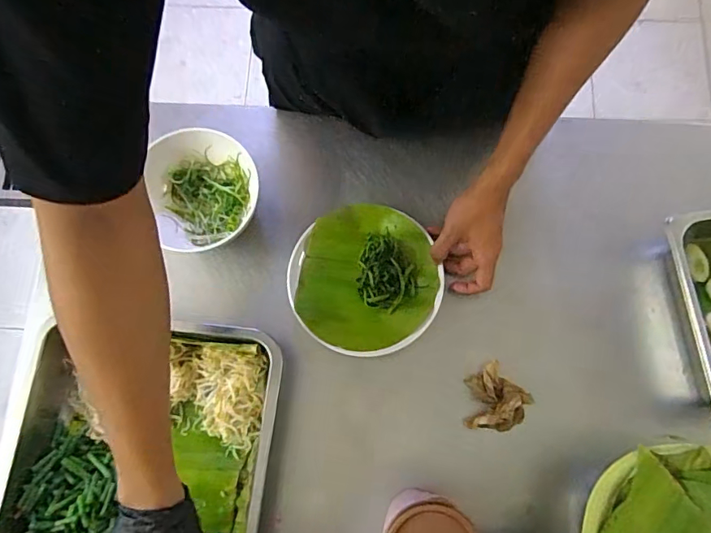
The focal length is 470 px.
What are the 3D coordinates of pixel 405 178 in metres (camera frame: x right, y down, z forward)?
(0.069, -0.123, 0.659)

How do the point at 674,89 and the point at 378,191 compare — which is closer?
the point at 378,191

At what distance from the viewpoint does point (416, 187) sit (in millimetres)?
651

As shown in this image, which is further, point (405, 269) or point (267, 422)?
point (405, 269)

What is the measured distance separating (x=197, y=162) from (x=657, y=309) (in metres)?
0.643

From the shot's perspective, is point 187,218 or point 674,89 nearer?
point 187,218

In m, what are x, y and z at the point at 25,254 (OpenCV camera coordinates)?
(-1.102, -0.038, 1.599)

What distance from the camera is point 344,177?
2.186 feet

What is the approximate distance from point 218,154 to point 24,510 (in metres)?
0.474

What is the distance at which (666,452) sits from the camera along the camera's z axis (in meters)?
0.465

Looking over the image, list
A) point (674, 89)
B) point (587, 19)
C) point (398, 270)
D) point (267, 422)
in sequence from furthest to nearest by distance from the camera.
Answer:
1. point (674, 89)
2. point (398, 270)
3. point (267, 422)
4. point (587, 19)

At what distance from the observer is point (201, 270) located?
2.038 feet

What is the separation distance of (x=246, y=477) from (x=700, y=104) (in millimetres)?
1751

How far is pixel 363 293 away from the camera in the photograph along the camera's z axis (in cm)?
60.8

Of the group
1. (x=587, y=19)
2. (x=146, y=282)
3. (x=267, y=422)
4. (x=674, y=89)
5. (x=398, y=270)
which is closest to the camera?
(x=146, y=282)

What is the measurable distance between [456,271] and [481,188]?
120 millimetres

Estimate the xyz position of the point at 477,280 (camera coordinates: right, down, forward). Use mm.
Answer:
(153, 18, 585)

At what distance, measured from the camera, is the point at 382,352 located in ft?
1.909

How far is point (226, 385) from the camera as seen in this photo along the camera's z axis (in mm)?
560

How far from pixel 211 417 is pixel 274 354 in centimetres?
11.5

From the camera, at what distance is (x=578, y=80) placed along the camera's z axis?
1.547 feet

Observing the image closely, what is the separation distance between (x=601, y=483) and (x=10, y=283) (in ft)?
5.817

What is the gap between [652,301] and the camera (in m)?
0.616
